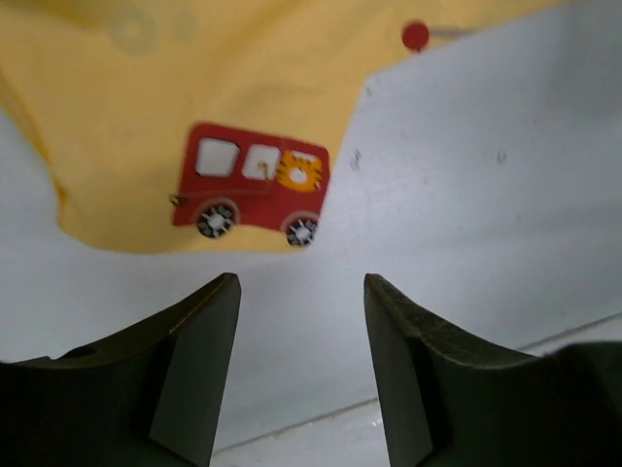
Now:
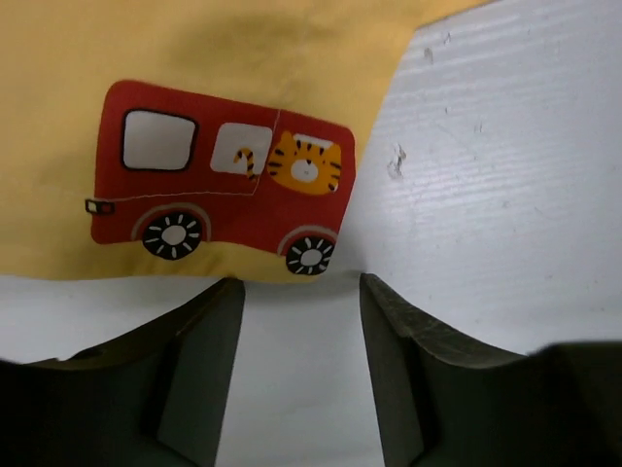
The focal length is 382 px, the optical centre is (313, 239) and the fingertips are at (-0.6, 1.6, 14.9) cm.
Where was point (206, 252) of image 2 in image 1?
[234, 232]
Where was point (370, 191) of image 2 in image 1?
[340, 179]
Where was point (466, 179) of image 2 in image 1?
[399, 167]
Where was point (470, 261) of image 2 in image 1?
[407, 220]
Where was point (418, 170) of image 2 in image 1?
[369, 163]
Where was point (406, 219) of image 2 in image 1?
[364, 196]
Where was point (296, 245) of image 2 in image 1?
[292, 224]
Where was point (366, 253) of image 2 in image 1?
[339, 223]
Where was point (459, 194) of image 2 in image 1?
[396, 177]
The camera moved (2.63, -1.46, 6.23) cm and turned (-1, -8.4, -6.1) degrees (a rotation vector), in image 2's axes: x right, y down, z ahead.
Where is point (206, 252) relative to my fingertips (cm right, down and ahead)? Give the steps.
Same point in image 1: (234, 232)
Lens distortion: small
With the camera's turn undone = (234, 232) rotated by (1, 8.4, 6.1) degrees = (292, 220)
Parallax in x = 292 − 206 = 86 px
Pixels from centre = 292 − 313 = -21 px
Depth = (focal length × move right − pixels from centre × move ahead) ÷ parallax = (382 × 2.63 − (-21) × 6.23) ÷ 86 = (1004.66 − (-130.83)) ÷ 86 = 1135.49 ÷ 86 = 13.2 cm
Right of the camera = (x − centre x) × depth ÷ focal length = (206 − 313) × 13.2 ÷ 382 = -3.7 cm
Down from the camera = (y − centre y) × depth ÷ focal length = (252 − 239) × 13.2 ÷ 382 = 0.4 cm
Offset = (right, down, depth) − fingertips = (-3.7, 0.4, 13.2) − (-0.6, 1.6, 14.9) = (-3.1, -1.2, -1.7) cm
Between the fingers? no
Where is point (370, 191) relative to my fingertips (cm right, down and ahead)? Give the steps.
Same point in image 1: (340, 179)
Lens distortion: small
With the camera's turn undone = (340, 179) rotated by (1, 8.4, 6.1) degrees = (404, 177)
Parallax in x = 404 − 370 = 34 px
Pixels from centre = 404 − 313 = 91 px
Depth = (focal length × move right − pixels from centre × move ahead) ÷ parallax = (382 × 2.63 − 91 × 6.23) ÷ 34 = (1004.66 − 566.93) ÷ 34 = 437.73 ÷ 34 = 12.9 cm
Right of the camera = (x − centre x) × depth ÷ focal length = (370 − 313) × 12.9 ÷ 382 = 1.9 cm
Down from the camera = (y − centre y) × depth ÷ focal length = (191 − 239) × 12.9 ÷ 382 = -1.6 cm
Offset = (right, down, depth) − fingertips = (1.9, -1.6, 12.9) − (-0.6, 1.6, 14.9) = (2.5, -3.2, -2.0) cm
Between the fingers? no
